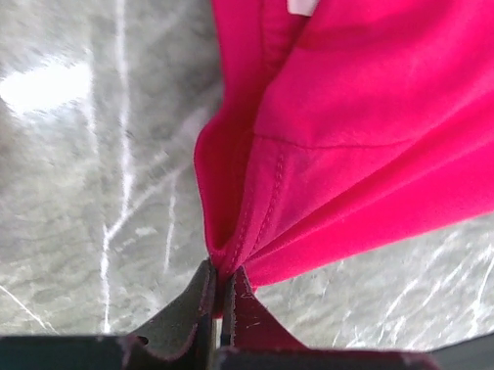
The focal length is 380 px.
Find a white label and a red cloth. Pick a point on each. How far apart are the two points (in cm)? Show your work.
White label: at (308, 2), depth ≈ 13.1 cm
Red cloth: at (386, 117), depth ≈ 15.3 cm
Offset in the image plane ≈ 4.9 cm
Depth offset = 15.3 − 13.1 = 2.2 cm
Distance = √(offset in the image plane² + depth offset²) = √(4.9² + 2.2²) = 5.4 cm
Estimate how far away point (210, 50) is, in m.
0.13
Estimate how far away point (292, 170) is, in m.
0.15
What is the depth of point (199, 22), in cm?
12.7
